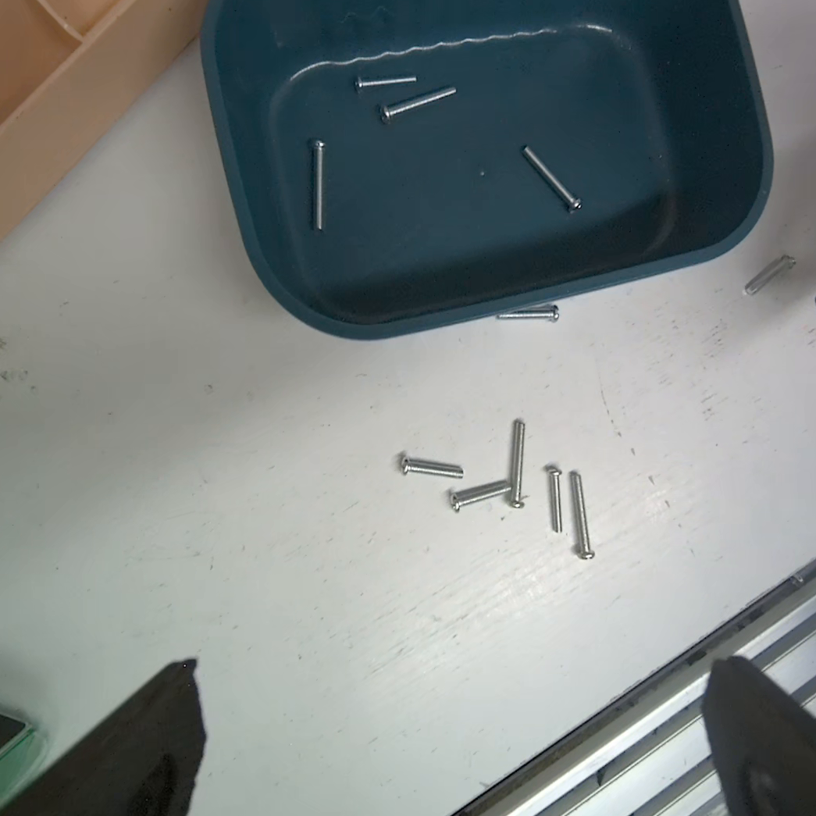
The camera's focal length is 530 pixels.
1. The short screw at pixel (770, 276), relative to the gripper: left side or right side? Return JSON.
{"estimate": "right"}
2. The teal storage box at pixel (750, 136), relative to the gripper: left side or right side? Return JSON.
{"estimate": "right"}
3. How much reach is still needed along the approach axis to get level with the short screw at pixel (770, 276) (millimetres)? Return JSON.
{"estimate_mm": 249}
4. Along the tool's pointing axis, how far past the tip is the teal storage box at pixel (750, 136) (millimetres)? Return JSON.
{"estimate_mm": 223}
